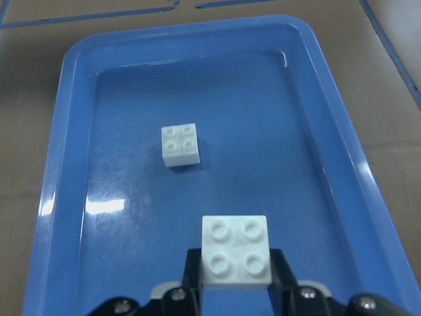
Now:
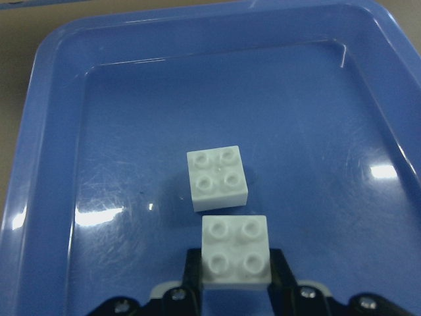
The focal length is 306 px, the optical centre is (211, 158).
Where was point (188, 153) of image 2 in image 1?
[162, 128]
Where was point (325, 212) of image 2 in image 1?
[251, 168]
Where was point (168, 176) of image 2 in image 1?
[150, 144]
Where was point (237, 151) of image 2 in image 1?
[193, 127]
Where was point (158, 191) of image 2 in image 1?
[143, 154]
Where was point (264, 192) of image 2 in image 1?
[213, 155]
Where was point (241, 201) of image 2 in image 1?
[193, 159]
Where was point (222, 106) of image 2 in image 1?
[191, 98]
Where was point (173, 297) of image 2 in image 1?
on the gripper
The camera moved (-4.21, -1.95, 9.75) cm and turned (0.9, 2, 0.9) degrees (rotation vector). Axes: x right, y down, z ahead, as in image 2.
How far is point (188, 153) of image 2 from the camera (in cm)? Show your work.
Match in image 1: (162, 128)
Lens distortion: small
With the camera's turn undone = (162, 128) rotated by (-0.9, -2, -0.9) degrees = (151, 134)
Disparity in x = 151 - 188 = -37 px
Pixels from centre = 151 - 211 = -60 px
Depth = (focal length * move right - pixels from centre * move ahead) / disparity = (306 * (-4.21) - (-60) * 9.75) / (-37) = (-1288.26 - (-585)) / (-37) = -703.26 / (-37) = 19.0 cm
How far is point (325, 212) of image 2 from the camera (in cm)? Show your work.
Match in image 1: (251, 168)
Lens distortion: small
With the camera's turn undone = (251, 168) rotated by (-0.9, -2, -0.9) degrees = (240, 172)
Disparity in x = 240 - 325 = -85 px
Pixels from centre = 240 - 211 = 29 px
Depth = (focal length * move right - pixels from centre * move ahead) / disparity = (306 * (-4.21) - 29 * 9.75) / (-85) = (-1288.26 - 282.75) / (-85) = -1571.01 / (-85) = 18.5 cm
